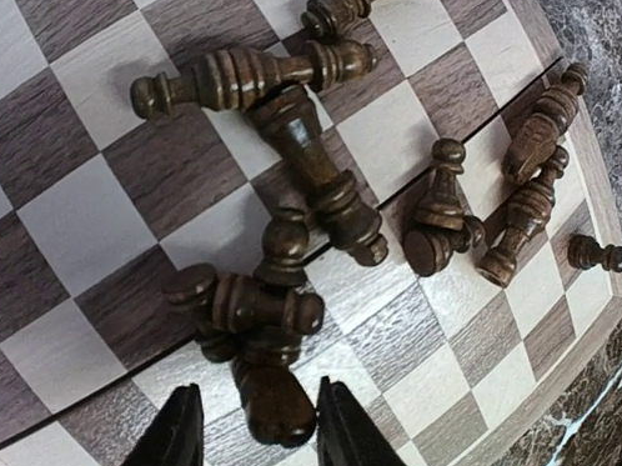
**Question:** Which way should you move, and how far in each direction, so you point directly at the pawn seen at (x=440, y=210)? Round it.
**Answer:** right: 5 cm, up: 3 cm

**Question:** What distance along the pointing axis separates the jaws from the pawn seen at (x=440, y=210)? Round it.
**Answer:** roughly 4 cm

